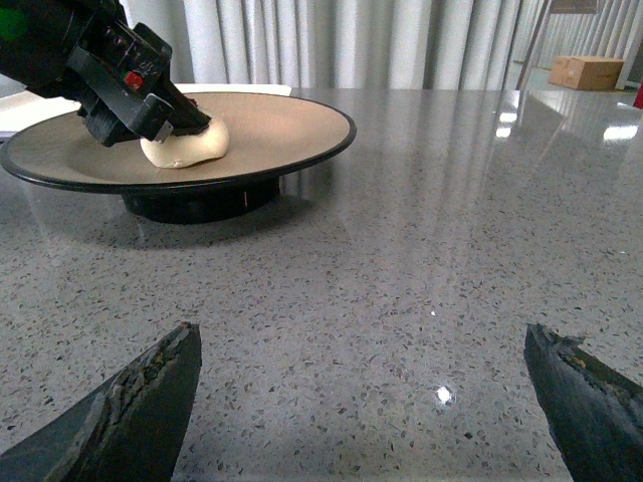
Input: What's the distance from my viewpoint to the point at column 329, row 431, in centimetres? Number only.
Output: 13.1
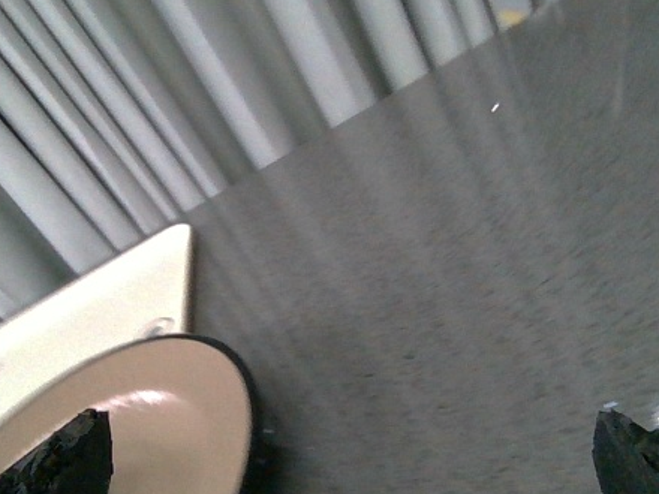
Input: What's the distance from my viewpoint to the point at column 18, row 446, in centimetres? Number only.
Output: 33.5
